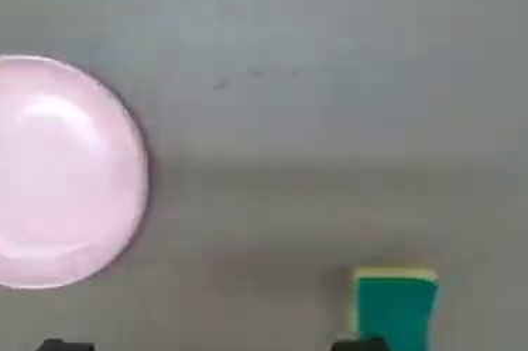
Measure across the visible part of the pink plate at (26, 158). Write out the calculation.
Physical size: about 19.9 cm
Edges: (26, 57), (26, 288)
Size in the image = 288 - 57 = 231 px
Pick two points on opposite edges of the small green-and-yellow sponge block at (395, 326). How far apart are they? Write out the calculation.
Physical size: about 6.3 cm
Edges: (351, 325), (426, 327)
Size in the image = sqrt((426 - 351)^2 + (327 - 325)^2) = 75 px
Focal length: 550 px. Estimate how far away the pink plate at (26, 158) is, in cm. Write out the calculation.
Depth = focal length * physical size / size in the image = 550 * 19.9 / 231 = 47.4 cm
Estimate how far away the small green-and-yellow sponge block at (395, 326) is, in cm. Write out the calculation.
Depth = focal length * physical size / size in the image = 550 * 6.3 / 75 = 46.2 cm
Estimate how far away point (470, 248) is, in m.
0.477
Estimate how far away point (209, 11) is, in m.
0.452
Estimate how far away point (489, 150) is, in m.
0.462
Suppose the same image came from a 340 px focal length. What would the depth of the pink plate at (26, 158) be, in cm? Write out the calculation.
Depth = focal length * physical size / size in the image = 340 * 19.9 / 231 = 29.3 cm
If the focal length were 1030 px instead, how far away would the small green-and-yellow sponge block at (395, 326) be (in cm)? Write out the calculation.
Depth = focal length * physical size / size in the image = 1030 * 6.3 / 75 = 86.5 cm
